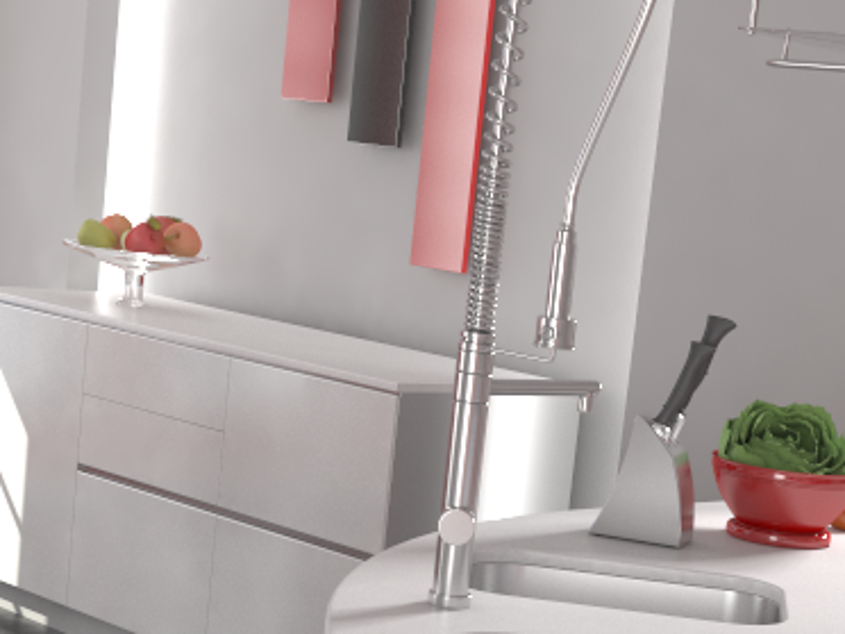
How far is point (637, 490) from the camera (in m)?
2.83
